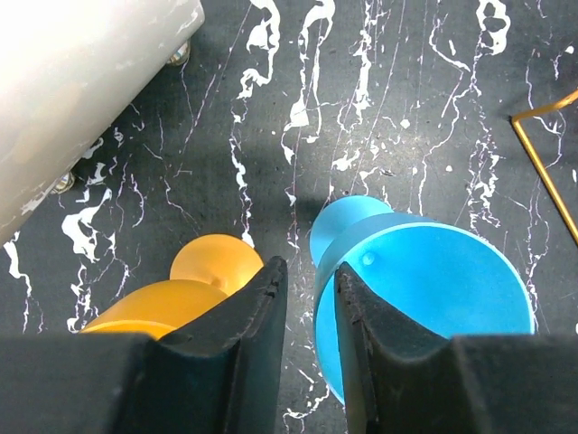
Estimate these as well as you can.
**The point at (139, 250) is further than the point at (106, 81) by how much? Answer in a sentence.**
Depth-wise, the point at (139, 250) exceeds the point at (106, 81) by 0.136 m.

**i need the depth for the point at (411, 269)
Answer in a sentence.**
The point at (411, 269) has a depth from the camera of 0.194 m.

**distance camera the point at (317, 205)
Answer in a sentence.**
The image puts the point at (317, 205) at a depth of 0.300 m.

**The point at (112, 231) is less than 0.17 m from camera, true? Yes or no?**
No.

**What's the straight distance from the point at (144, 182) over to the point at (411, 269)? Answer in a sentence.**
From the point at (144, 182) to the point at (411, 269) it is 0.207 m.

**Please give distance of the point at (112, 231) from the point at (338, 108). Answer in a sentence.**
The distance separating the point at (112, 231) and the point at (338, 108) is roughly 0.195 m.

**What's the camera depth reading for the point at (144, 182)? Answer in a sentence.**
The point at (144, 182) sits 0.301 m from the camera.

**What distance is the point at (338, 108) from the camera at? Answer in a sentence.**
From the look of it, the point at (338, 108) is 0.289 m from the camera.

